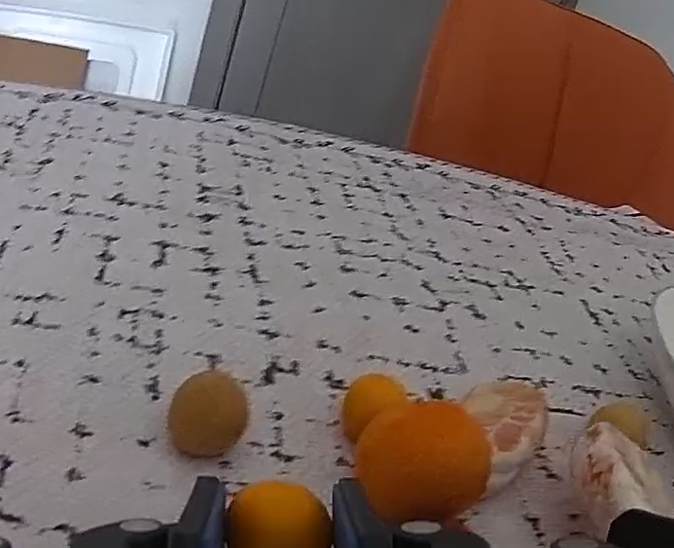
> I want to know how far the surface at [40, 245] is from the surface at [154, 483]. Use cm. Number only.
13.6
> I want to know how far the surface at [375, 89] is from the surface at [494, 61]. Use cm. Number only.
101.8
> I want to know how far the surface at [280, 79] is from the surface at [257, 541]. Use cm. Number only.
166.8
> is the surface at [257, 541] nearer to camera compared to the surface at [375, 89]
yes
